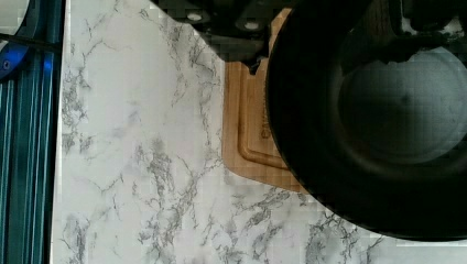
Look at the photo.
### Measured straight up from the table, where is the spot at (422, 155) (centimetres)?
1.6 cm

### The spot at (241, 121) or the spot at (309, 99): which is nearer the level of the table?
the spot at (241, 121)

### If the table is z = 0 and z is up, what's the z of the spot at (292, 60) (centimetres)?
6.4 cm

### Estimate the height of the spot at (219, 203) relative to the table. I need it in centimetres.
0.0 cm

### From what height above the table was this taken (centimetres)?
28.9 cm

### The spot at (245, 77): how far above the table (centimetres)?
1.7 cm

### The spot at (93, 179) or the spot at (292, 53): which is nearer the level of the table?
the spot at (93, 179)

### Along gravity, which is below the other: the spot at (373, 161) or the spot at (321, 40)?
the spot at (373, 161)

